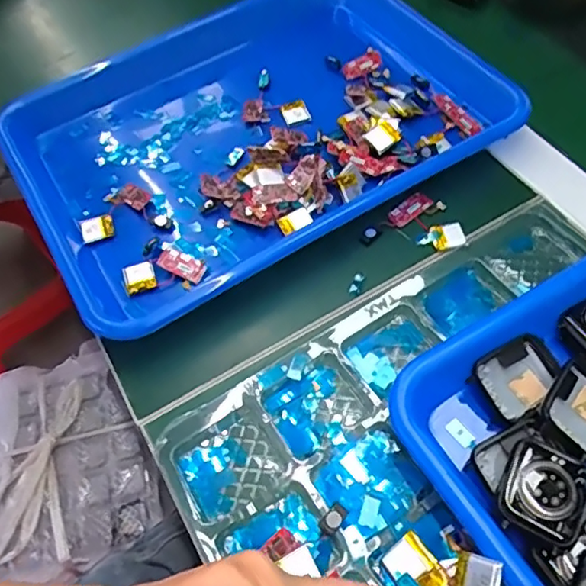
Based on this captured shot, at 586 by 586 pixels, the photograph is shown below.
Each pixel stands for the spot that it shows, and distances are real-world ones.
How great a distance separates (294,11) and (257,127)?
141mm

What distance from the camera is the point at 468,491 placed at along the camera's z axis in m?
0.264

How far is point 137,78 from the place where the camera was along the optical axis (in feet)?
1.560

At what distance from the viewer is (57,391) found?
3.136 feet

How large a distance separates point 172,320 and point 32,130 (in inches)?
9.16

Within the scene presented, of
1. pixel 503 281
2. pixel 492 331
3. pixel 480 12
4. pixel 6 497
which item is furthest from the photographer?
pixel 6 497

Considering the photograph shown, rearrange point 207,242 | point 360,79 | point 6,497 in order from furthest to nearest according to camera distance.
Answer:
point 6,497
point 360,79
point 207,242

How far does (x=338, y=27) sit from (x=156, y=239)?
0.268m

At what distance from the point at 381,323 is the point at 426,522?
111 millimetres

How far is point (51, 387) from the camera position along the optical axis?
96.0 cm

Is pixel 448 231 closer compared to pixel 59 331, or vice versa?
pixel 448 231

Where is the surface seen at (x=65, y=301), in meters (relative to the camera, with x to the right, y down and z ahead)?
(-0.508, 0.018, 1.296)

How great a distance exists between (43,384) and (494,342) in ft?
2.847

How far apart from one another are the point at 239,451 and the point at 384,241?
162 mm

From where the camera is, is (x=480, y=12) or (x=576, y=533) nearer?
(x=576, y=533)

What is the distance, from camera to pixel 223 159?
432 millimetres

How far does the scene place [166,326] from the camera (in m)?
0.329

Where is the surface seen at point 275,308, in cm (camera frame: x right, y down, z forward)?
(-1.1, 1.0, 37.0)

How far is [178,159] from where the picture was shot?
42.9 centimetres

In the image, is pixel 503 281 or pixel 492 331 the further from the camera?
pixel 503 281

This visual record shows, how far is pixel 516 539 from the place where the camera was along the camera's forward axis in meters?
0.251

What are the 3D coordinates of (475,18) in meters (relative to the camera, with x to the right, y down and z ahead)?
(0.176, -0.265, 0.556)

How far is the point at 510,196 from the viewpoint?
1.249 feet
